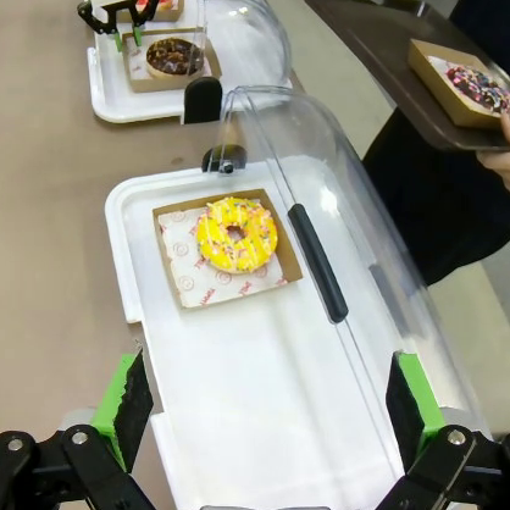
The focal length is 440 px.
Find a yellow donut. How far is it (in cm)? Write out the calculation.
Position in the image: (238, 216)
Opposite edges: (197, 235), (277, 235)
Size in pixels = 277 − 197 = 80 px
True size ≈ 9.2 cm
Distance = focal length × true size / size in pixels = 440 × 9.2 / 80 = 50.6 cm
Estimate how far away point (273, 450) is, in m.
0.415
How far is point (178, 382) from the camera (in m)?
0.431
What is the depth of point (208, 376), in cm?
44.3
